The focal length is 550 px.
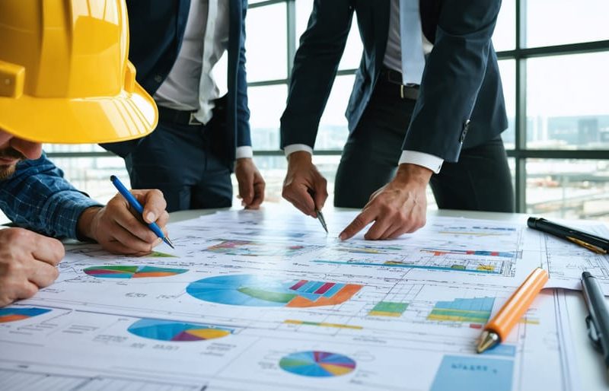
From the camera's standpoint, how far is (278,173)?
602cm

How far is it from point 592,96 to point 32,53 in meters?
4.60

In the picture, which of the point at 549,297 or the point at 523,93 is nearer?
the point at 549,297

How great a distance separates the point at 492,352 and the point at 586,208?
461 centimetres

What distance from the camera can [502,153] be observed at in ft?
6.07

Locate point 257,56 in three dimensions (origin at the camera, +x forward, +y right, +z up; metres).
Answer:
(5.90, -0.51, 1.50)

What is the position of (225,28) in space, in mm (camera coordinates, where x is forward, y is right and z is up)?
(2055, -297, 630)

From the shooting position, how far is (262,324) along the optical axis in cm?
67

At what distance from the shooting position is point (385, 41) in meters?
1.74

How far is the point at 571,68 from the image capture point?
438 cm

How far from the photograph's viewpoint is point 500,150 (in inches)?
72.3

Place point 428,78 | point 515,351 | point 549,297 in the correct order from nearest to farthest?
point 515,351, point 549,297, point 428,78

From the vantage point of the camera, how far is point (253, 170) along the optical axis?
6.46 ft

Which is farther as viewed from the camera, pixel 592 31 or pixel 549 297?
pixel 592 31

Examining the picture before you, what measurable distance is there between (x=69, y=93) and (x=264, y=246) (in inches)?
20.1

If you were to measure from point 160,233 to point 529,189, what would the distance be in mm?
4142

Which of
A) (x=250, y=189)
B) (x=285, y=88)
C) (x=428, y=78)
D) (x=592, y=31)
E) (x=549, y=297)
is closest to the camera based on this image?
(x=549, y=297)

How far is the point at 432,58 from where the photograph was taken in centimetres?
148

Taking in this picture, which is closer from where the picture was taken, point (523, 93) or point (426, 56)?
point (426, 56)

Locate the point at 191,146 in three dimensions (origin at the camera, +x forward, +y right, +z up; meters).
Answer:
(1.98, -0.41, 0.18)

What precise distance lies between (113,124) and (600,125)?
14.5 ft

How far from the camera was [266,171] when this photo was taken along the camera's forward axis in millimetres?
6008

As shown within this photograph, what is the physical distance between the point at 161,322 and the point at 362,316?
0.25 m
